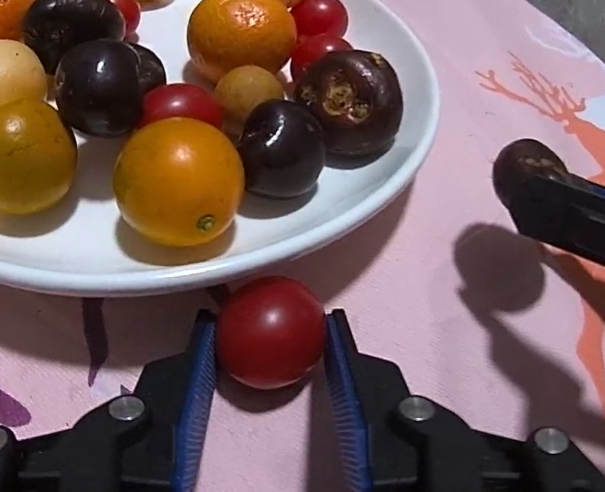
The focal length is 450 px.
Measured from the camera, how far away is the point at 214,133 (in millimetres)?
122

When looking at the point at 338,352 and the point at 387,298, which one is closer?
the point at 338,352

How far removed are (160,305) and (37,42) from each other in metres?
0.115

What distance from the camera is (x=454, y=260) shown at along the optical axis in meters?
0.167

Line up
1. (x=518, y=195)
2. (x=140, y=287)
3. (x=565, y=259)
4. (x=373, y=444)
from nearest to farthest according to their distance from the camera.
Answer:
(x=373, y=444) < (x=140, y=287) < (x=518, y=195) < (x=565, y=259)

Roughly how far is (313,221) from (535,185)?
0.070 meters

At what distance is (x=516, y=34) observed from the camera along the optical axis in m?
0.310

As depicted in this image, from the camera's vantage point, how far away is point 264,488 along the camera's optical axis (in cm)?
10.9

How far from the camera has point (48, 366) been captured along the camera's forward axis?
0.372ft

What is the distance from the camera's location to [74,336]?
121mm

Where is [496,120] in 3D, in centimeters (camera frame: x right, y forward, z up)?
(11.0, 22.9, 6.8)

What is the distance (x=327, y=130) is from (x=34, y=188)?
4.04 inches

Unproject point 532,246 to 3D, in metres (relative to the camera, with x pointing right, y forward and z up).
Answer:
(0.101, 0.179, -0.002)

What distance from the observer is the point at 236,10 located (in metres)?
0.163

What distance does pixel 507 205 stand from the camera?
14.0 centimetres

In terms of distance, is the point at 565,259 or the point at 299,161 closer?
the point at 299,161

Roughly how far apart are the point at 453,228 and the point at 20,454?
0.542 feet

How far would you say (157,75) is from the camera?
15.8cm

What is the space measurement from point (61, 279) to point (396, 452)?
80 mm

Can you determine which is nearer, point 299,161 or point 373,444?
point 373,444

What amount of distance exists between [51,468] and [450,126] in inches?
8.63

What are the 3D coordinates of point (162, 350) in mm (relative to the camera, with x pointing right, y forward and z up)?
(-41, 126, -31)

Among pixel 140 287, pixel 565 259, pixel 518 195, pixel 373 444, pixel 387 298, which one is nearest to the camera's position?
pixel 373 444
